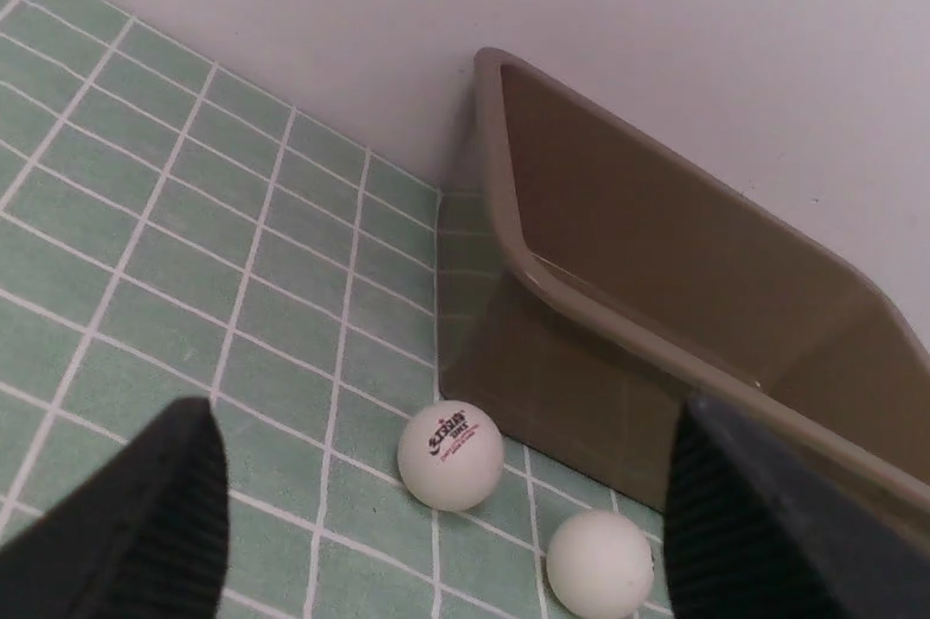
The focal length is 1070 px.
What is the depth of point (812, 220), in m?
0.64
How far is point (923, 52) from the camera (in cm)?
58.7
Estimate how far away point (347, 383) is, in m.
0.43
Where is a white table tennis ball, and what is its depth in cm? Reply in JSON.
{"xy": [450, 442], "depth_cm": 38.3}
